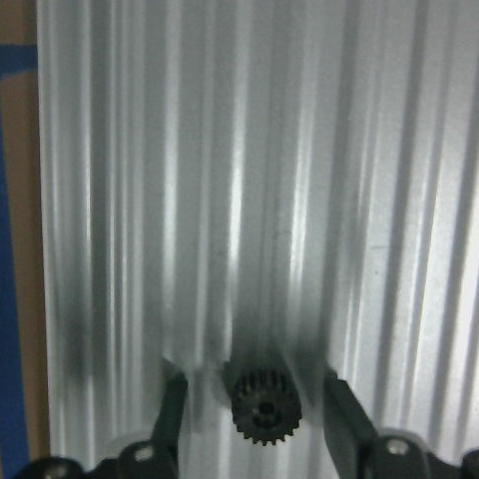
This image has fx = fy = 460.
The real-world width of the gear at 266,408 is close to 2 centimeters.
